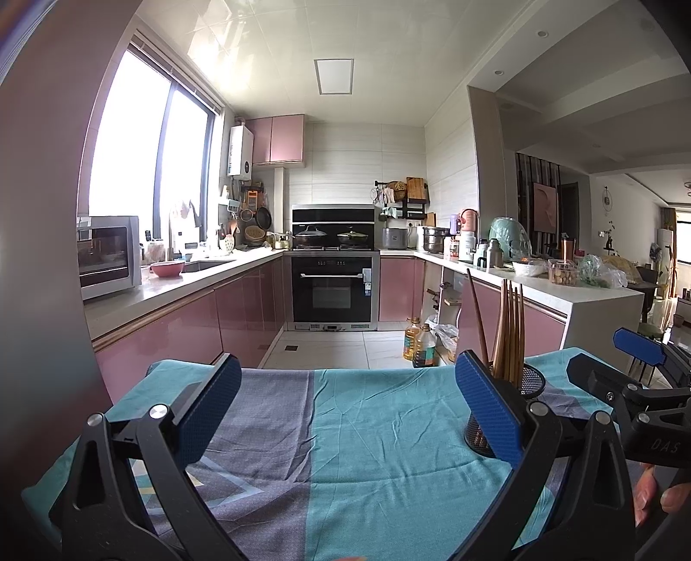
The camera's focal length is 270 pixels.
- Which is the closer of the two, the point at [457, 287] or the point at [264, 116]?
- The point at [457, 287] is nearer.
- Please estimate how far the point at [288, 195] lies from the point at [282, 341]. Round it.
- The distance is about 160 cm.
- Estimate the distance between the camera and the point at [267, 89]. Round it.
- That's 185 cm.
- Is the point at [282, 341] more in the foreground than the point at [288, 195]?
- yes
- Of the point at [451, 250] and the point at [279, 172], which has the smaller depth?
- the point at [451, 250]
